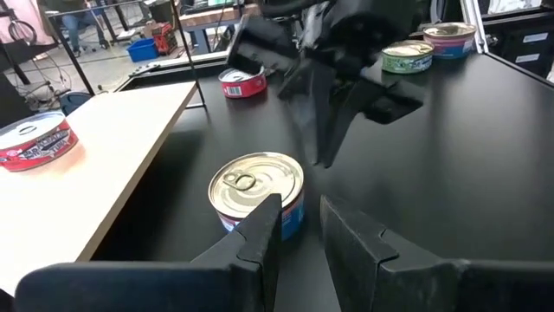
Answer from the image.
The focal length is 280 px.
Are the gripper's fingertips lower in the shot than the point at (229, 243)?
no
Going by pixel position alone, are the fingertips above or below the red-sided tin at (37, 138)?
below
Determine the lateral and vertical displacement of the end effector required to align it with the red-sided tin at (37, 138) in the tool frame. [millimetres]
295 mm left and 33 mm down
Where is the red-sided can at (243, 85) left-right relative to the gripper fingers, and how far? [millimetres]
74 mm left
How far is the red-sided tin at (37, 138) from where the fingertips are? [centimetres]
36.9 cm
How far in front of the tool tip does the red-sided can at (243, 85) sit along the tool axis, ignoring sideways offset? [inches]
16.5 in
